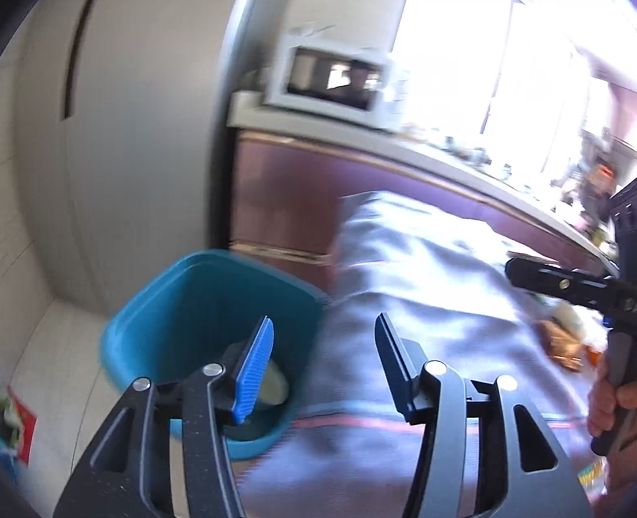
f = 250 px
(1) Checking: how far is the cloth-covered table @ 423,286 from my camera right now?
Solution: ~222 millimeters
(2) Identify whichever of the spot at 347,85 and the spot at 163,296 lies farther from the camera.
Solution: the spot at 347,85
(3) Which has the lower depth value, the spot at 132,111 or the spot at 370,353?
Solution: the spot at 370,353
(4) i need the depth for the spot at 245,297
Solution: ~281 millimeters
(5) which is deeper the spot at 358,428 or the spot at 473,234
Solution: the spot at 473,234
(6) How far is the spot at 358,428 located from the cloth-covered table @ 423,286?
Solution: ~149 millimeters
